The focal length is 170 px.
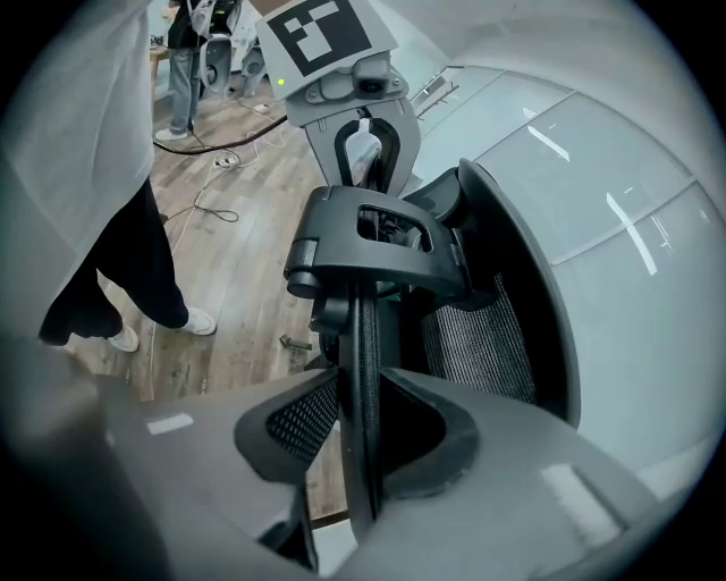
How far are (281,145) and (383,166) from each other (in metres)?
2.20

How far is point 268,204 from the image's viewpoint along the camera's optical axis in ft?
3.92

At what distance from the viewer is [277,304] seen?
3.323ft

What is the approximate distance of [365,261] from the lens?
4.12 inches

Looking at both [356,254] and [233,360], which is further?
[233,360]

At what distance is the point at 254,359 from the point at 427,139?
2954mm

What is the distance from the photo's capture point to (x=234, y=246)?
949mm

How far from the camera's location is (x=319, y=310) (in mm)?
109

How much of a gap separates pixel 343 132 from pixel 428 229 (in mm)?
120

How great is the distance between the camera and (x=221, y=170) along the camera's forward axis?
3.281 ft

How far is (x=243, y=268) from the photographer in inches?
37.40

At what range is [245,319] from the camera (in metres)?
0.87

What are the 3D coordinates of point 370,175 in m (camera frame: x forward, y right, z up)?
(0.161, 0.008, 0.119)

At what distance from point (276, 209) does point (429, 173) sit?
158.8cm

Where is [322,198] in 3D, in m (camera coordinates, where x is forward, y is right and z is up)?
(0.114, -0.029, 0.066)

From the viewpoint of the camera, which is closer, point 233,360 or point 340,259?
point 340,259

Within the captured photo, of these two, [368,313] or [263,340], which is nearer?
[368,313]

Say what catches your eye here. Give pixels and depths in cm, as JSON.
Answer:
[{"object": "backrest", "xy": [360, 322], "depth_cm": 10.5}]
